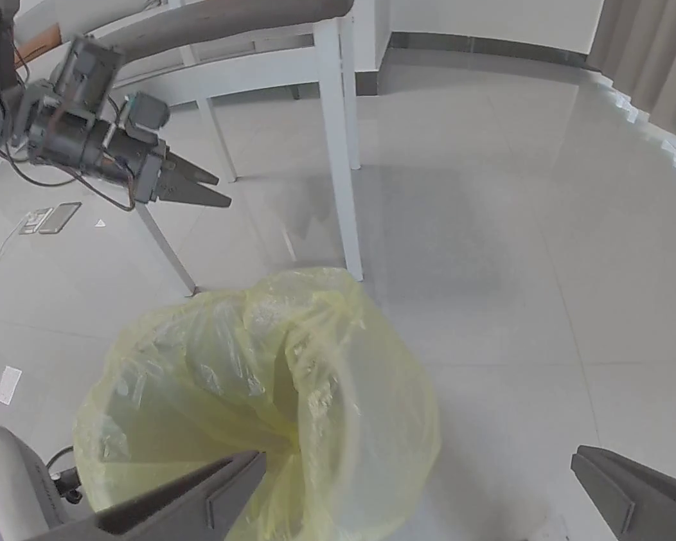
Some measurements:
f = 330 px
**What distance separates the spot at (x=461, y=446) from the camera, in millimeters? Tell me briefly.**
Along the camera's viewing axis, the spot at (x=461, y=446) is 400 mm out.

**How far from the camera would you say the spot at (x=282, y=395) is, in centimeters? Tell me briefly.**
Relative to the camera, the spot at (x=282, y=395) sits at a depth of 34.1 cm.

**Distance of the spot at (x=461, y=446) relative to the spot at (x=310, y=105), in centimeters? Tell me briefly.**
The estimated distance from the spot at (x=461, y=446) to the spot at (x=310, y=105) is 119.9 cm.

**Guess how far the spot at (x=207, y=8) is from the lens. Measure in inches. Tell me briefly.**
The spot at (x=207, y=8) is at a depth of 11.3 in.

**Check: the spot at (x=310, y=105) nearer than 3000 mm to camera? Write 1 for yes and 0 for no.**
1

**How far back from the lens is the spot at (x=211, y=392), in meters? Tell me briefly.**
Relative to the camera, the spot at (x=211, y=392) sits at a depth of 0.339 m.

